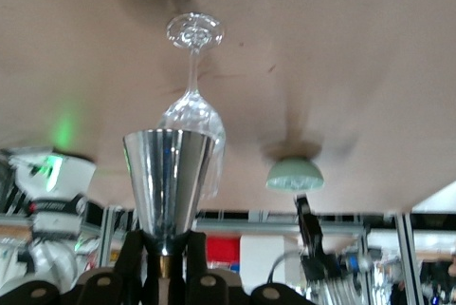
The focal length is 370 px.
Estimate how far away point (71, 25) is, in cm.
44.6
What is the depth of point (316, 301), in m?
0.65
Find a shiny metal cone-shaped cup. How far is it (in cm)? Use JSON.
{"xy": [167, 160], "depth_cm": 15.7}
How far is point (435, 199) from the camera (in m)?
1.18
